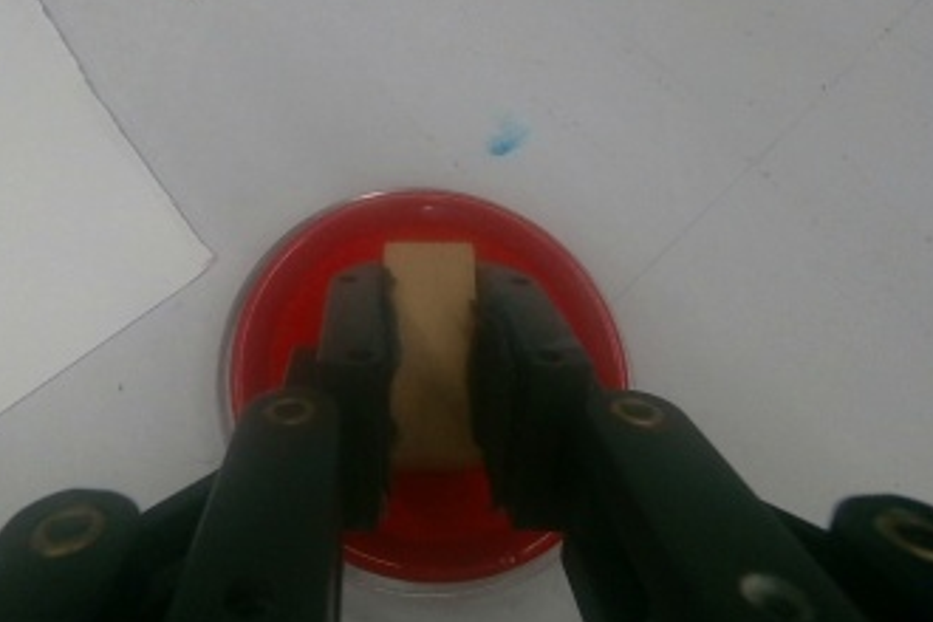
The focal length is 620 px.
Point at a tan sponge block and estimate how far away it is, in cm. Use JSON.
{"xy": [431, 343], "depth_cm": 10.0}
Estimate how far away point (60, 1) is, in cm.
16.0
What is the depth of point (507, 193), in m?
0.149
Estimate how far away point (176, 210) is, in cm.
14.0
